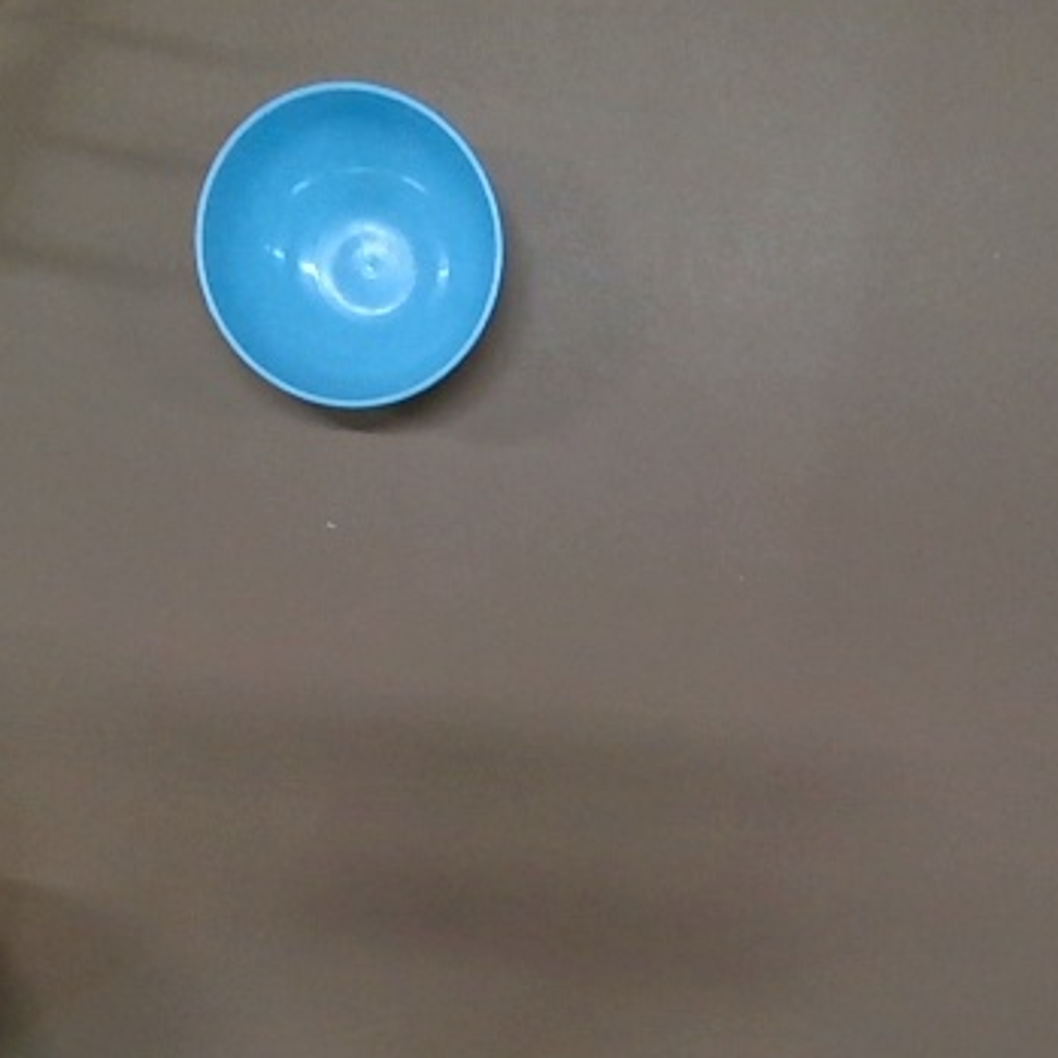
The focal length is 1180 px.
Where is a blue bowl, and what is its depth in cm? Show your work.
Location: (347, 216)
Endpoints: (348, 83), (348, 407)
Apparent size = 407 - 83 = 324 px
True size ≈ 13.7 cm
Depth = focal length * true size / apparent size = 1180 * 13.7 / 324 = 49.9 cm
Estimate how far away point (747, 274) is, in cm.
55.8
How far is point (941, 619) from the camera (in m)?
0.592
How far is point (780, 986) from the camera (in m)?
0.637
